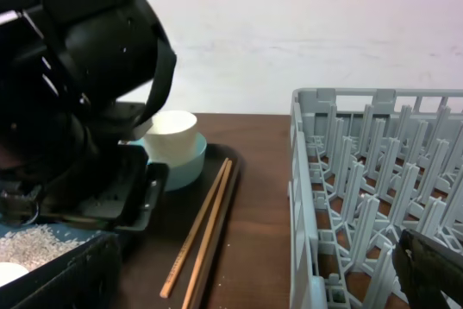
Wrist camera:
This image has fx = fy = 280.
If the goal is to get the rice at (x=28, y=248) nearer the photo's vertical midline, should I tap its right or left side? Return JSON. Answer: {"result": "left"}
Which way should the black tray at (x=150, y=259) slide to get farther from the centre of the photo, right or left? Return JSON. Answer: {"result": "left"}
